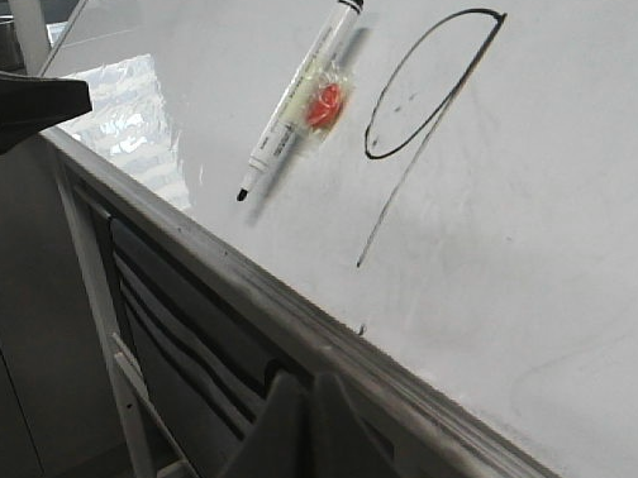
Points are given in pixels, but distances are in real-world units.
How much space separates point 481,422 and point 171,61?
45.5cm

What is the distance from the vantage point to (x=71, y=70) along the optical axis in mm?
780

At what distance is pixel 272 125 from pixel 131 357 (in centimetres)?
75.3

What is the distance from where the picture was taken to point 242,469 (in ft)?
0.260

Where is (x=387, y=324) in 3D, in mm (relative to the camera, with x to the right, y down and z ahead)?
(31, 39, 283)

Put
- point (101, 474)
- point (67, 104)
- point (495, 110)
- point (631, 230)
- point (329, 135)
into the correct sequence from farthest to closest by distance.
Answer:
point (101, 474), point (67, 104), point (329, 135), point (495, 110), point (631, 230)

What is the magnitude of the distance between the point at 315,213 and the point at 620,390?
0.604 ft

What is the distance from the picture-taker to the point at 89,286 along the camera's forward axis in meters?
1.046

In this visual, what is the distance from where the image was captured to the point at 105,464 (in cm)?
129.3

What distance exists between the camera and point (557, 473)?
0.691 feet

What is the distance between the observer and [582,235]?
240 millimetres

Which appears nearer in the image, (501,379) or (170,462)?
(501,379)

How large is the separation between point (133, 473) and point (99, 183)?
94.3cm

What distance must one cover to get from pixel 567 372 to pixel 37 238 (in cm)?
100.4

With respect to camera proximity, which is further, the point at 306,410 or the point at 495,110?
the point at 495,110

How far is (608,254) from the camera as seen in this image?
23.0 centimetres

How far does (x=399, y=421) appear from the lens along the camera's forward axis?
0.824 feet

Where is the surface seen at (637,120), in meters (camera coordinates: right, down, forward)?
(0.123, -0.046, 0.246)

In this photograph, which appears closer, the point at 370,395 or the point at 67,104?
the point at 370,395

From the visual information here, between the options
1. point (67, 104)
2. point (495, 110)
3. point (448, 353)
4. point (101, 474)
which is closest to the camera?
point (448, 353)

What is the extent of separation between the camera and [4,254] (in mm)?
1032

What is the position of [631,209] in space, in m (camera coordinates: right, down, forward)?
(0.115, -0.011, 0.233)

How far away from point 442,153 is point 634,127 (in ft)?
0.279
